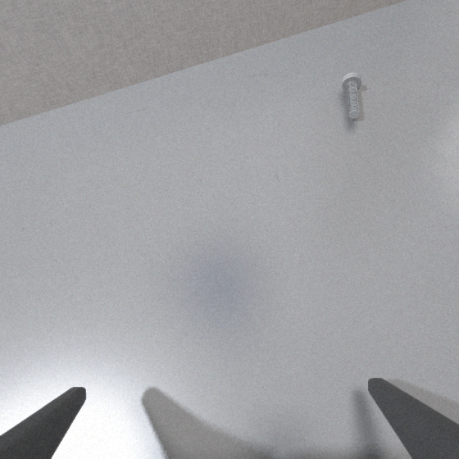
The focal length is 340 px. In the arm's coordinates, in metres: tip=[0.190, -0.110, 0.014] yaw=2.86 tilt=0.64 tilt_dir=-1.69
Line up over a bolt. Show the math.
Bolt: at (352, 88)
Going straight down, the gripper lands at: (234, 396)
Gap right in the picture ≈ 0.077 m
Gap up in the picture ≈ 0.164 m
Picture right, in the arm's axes = (cos(yaw), sin(yaw)) = (cos(2.86), sin(2.86)) = (-0.961, 0.278)
Picture up, in the arm's axes = (-sin(yaw), cos(yaw)) = (-0.278, -0.961)
Move = gap right × picture right + gap up × picture up = 0.077 × (-0.961, 0.278) + 0.164 × (-0.278, -0.961) = (-0.120, -0.136) m
Target = tip + move = (0.190, -0.110) + (-0.120, -0.136) = (0.070, -0.246) m
Distance to move = √((-0.120)² + (-0.136)²) = 0.181 m
Lined up before moving (within 0.02 m)? 0.181 ≥ 0.02, so no
